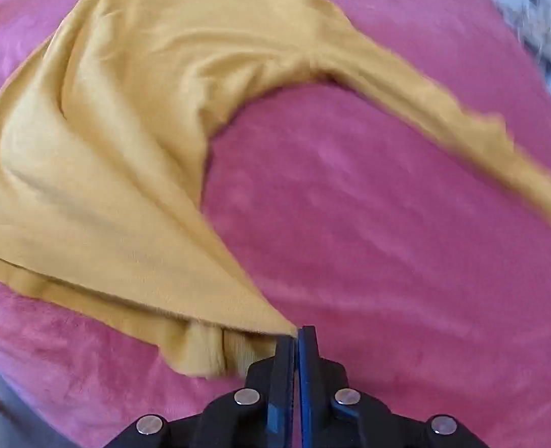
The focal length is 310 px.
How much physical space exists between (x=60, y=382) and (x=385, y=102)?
337mm

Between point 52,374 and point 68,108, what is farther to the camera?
point 68,108

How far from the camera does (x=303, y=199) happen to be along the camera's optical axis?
20.9 centimetres

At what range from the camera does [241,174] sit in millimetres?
211

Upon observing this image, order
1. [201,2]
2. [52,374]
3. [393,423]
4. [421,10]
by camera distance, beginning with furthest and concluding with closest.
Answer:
[421,10] → [201,2] → [52,374] → [393,423]

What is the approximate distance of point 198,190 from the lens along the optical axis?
0.199 metres

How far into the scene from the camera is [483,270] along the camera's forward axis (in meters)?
0.211

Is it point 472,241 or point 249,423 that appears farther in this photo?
point 472,241

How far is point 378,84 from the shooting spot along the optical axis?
0.270m

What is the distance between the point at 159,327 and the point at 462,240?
228 mm

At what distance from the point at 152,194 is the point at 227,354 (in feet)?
0.345

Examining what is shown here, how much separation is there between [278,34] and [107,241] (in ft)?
0.877

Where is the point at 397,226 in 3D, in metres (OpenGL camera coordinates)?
(0.087, -0.001, -0.212)

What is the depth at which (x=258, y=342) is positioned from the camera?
152mm

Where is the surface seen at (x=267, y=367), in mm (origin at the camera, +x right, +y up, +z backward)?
(-3, -46, -93)

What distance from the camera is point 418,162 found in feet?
0.807

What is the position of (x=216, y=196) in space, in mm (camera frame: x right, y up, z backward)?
(-38, 18, -200)

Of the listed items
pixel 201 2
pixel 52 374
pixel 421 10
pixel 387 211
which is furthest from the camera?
pixel 421 10

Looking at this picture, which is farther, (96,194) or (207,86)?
(207,86)

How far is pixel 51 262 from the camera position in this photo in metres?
0.156

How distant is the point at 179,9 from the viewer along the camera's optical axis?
305 millimetres

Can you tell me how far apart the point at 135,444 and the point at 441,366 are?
0.193 metres

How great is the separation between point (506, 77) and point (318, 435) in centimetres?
62.7
